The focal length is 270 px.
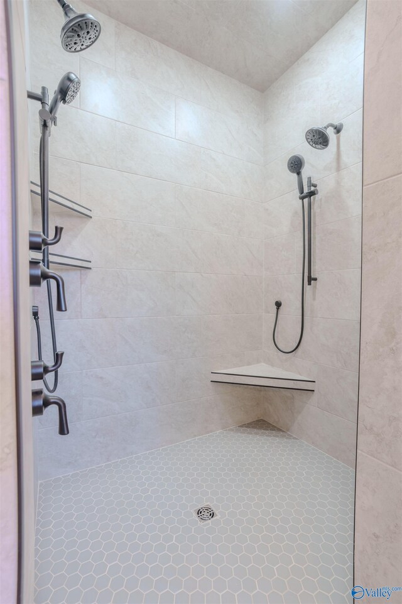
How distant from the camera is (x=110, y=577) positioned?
1.01 meters

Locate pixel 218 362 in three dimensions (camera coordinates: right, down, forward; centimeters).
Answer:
(13, 48, 212)

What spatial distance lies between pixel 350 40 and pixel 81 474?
3.09 m

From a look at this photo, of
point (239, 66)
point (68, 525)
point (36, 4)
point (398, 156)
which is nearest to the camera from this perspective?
point (398, 156)

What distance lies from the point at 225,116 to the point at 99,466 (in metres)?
2.64

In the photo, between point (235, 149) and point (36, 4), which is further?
point (235, 149)

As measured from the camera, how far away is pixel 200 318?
2.04 metres

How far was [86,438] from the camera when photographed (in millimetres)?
1651

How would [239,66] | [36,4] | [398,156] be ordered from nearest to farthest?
[398,156] < [36,4] < [239,66]

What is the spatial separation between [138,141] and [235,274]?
3.82ft

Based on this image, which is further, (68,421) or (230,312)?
(230,312)

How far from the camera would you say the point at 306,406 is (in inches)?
76.3

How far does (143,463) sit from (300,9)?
295cm

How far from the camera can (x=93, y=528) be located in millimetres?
1227

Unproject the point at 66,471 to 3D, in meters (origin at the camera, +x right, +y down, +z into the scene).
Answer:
(-0.80, 1.00, 1.60)

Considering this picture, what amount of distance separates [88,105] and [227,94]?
3.61 ft

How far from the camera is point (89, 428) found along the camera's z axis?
5.44 ft

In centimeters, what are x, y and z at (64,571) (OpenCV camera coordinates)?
(-52, 102, 103)

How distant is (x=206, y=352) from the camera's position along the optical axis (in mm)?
2064

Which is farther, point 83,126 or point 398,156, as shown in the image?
point 83,126

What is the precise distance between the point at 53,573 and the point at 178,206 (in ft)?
6.49

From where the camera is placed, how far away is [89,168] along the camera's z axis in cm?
164

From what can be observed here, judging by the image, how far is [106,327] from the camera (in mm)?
1714
